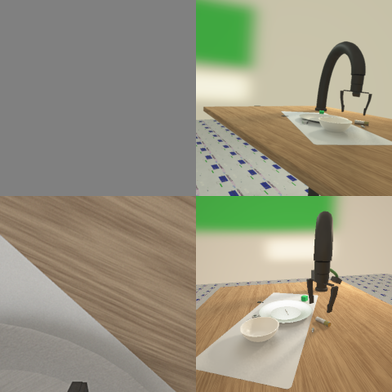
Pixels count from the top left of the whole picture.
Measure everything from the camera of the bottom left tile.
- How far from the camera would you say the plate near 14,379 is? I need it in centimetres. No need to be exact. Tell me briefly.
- The distance from the camera to the plate near 14,379 is 22 cm.
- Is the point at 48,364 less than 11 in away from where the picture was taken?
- yes
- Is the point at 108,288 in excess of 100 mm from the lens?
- yes
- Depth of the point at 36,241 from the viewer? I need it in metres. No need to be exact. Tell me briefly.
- The estimated depth of the point at 36,241 from the camera is 0.16 m.
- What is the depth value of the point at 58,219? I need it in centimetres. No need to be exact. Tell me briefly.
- From where the picture was taken, the point at 58,219 is about 15 cm away.
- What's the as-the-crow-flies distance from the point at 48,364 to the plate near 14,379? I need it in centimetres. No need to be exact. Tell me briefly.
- Between the point at 48,364 and the plate near 14,379, the distance is 4 cm.
